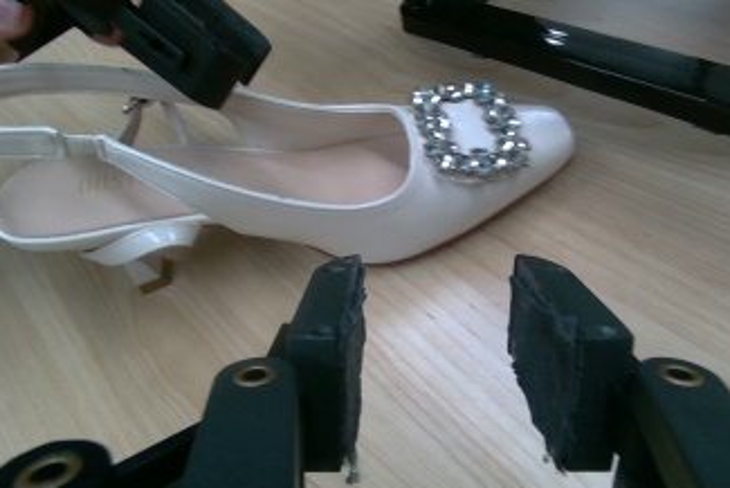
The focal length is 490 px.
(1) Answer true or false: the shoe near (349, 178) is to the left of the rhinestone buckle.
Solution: true
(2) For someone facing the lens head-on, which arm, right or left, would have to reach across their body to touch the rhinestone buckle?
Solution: right
